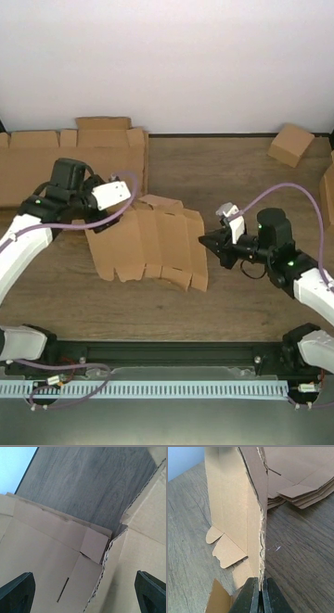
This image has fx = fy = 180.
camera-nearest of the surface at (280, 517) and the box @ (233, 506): The box @ (233, 506)
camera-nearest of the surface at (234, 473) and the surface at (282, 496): The surface at (234, 473)
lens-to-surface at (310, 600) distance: 24 cm
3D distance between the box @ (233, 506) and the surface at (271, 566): 12 cm
